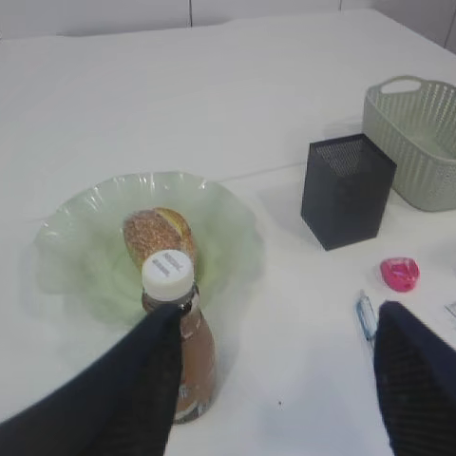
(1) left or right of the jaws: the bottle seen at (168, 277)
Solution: Left.
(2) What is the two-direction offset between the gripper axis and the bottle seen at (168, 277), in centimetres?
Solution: To line the gripper up with the bottle seen at (168, 277) in its own frame, it should move 6.6 cm left and 7.0 cm down.
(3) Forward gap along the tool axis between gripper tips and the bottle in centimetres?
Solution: 15.6 cm ahead.
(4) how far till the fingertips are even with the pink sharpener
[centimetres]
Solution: 34.9 cm forward.
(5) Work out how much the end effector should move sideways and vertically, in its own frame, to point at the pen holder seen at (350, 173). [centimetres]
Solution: Move the gripper 8.6 cm right and 7.4 cm down.
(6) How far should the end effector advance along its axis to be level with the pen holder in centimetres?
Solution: Still 40.5 cm.
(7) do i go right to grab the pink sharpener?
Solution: Yes.
